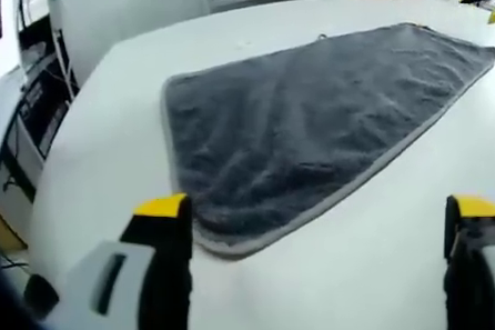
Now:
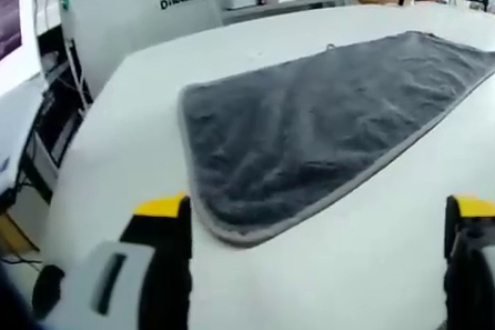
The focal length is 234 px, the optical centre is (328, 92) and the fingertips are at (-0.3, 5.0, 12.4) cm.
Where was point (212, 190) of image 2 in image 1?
[194, 195]
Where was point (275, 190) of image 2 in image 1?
[266, 196]
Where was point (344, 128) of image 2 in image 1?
[339, 124]
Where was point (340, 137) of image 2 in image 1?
[334, 134]
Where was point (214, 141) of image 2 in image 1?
[199, 138]
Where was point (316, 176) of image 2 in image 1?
[310, 179]
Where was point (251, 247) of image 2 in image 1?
[240, 259]
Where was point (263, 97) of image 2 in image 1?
[251, 89]
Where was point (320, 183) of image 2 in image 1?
[314, 188]
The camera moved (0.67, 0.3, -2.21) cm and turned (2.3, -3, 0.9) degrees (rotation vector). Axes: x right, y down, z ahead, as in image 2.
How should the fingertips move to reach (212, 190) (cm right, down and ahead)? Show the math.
Match in image 1: (194, 195)
Lens distortion: too large to triangulate
Depth by eye ~ 19.1 cm
Right of the camera ~ -11.1 cm
Down from the camera ~ 9.5 cm
From the fingertips = (right, down, depth) - fingertips = (-11.1, 9.5, 19.1) - (-0.3, 5.0, 12.4) = (-10.8, 4.5, 6.7) cm
Between the fingers? no
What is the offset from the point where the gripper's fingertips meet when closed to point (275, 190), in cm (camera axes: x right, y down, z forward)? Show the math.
Match in image 1: (266, 196)
Lens distortion: large, but it has little effect on this depth
Corrected for the turn = (266, 196) rotated by (-2.3, 3, -0.9) degrees = (280, 207)
Shift in y = 207 - 190 = 17 px
Pixels from centre = 207 - 92 = 115 px
Depth = (focal length * move down - pixels from centre * move ahead) / shift = (234 * 0.3 - 115 * (-2.21)) / 17 = (70.2 - (-254.15)) / 17 = 324.35 / 17 = 19.1 cm
Right of the camera ~ -4.7 cm
Down from the camera ~ 8.8 cm
From the fingertips = (right, down, depth) - fingertips = (-4.7, 8.8, 19.1) - (-0.3, 5.0, 12.4) = (-4.4, 3.8, 6.7) cm
Between the fingers? no
